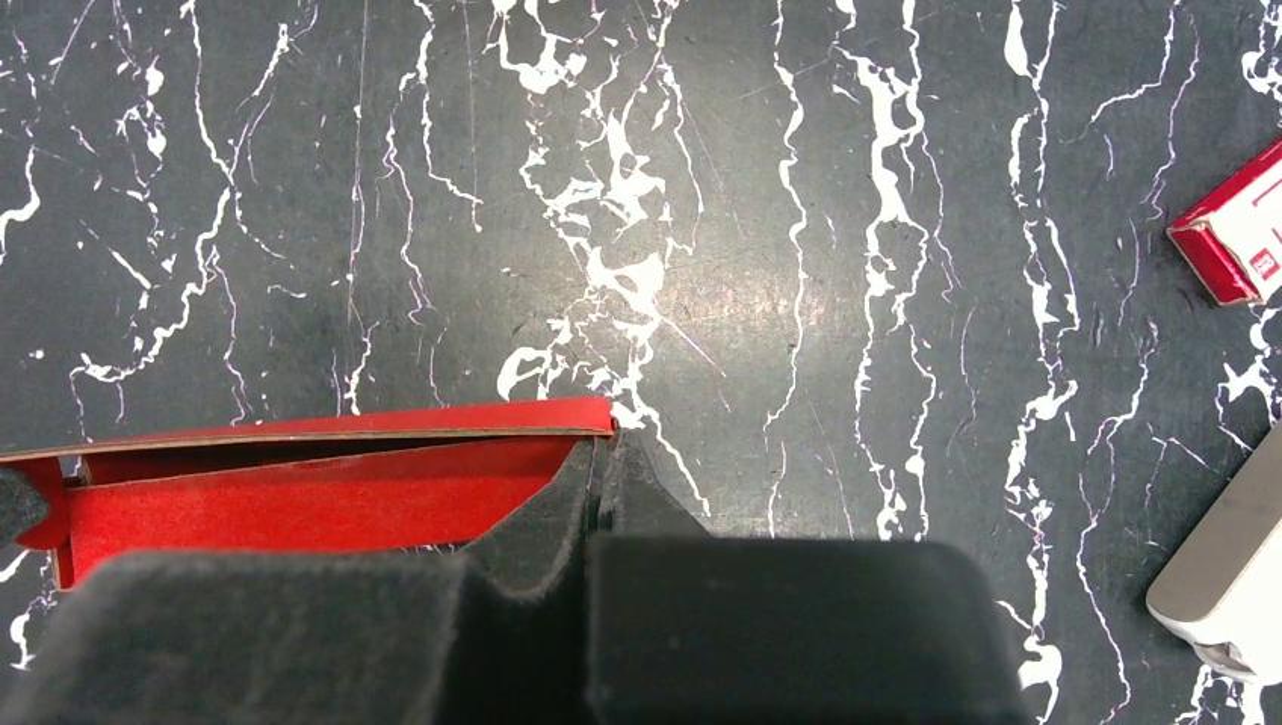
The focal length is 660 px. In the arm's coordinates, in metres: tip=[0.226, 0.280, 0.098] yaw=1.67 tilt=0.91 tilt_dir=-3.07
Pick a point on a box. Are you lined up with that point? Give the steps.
Box: pixel (1226, 234)
Spot straight below the gripper: (608, 428)
Offset right in the image: about 0.228 m
Offset up in the image: about 0.069 m
Image right, in the arm's axes = (cos(yaw), sin(yaw)) = (cos(1.67), sin(1.67)) = (-0.099, 0.995)
Image up, in the arm's axes = (-sin(yaw), cos(yaw)) = (-0.995, -0.099)
Move = offset right * image right + offset up * image up = 0.228 * (-0.099, 0.995) + 0.069 * (-0.995, -0.099) = (-0.091, 0.220) m
Target = tip + move = (0.226, 0.280) + (-0.091, 0.220) = (0.135, 0.500) m
Distance to move = sqrt((-0.091)^2 + 0.220^2) = 0.238 m
Lined up (within 0.02 m)? 0.238 >= 0.02, so no
